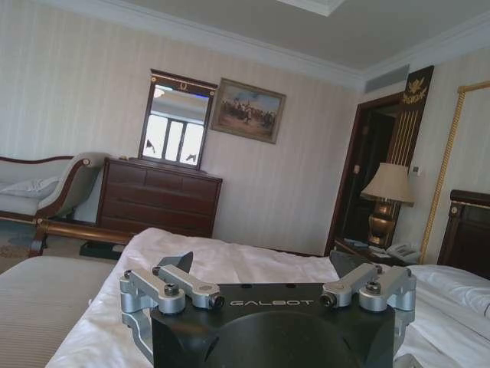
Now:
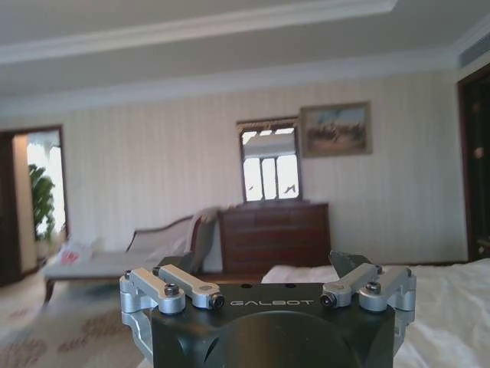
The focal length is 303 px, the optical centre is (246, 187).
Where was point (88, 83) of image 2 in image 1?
out of view
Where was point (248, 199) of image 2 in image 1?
[144, 155]
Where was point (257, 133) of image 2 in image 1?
[171, 89]
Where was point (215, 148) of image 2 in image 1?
[120, 89]
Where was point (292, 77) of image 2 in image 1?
[221, 44]
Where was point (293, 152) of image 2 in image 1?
[202, 123]
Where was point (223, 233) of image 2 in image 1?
[105, 183]
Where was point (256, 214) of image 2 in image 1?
[148, 172]
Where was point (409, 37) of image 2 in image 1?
[335, 48]
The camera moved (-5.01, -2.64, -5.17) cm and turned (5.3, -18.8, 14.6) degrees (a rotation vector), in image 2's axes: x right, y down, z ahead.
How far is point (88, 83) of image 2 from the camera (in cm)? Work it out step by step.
In image 1: out of view, so can't triangulate
Depth ≈ 358.5 cm
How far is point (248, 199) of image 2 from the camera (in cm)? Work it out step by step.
In image 1: (144, 155)
Lens distortion: small
Without the rotation = (144, 155) rotated by (-5.3, 18.8, -14.6) degrees = (245, 197)
Disparity in x = 245 - 248 = -3 px, too small to triangulate
Depth ≈ 365.5 cm
